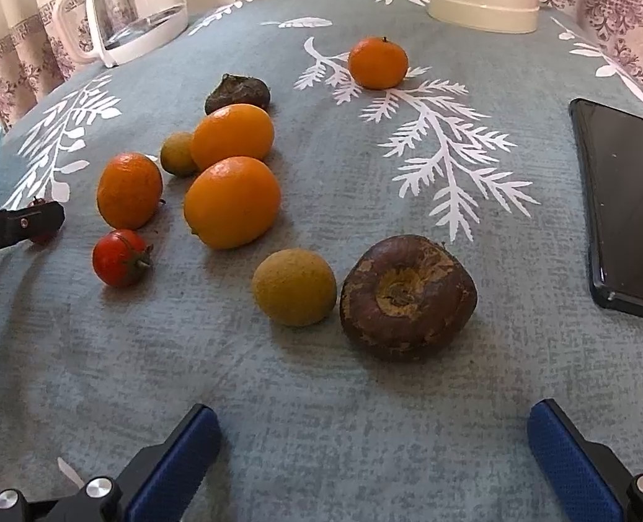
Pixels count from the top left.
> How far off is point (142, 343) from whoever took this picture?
Roughly 138 mm
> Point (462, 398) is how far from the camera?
Roughly 105 mm
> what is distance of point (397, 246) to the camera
Roughly 120 mm
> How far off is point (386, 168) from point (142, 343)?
Roughly 135 mm
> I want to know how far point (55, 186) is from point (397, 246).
Roughly 285 mm
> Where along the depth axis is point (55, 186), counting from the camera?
Roughly 253 mm
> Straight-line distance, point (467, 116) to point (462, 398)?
Roughly 167 mm
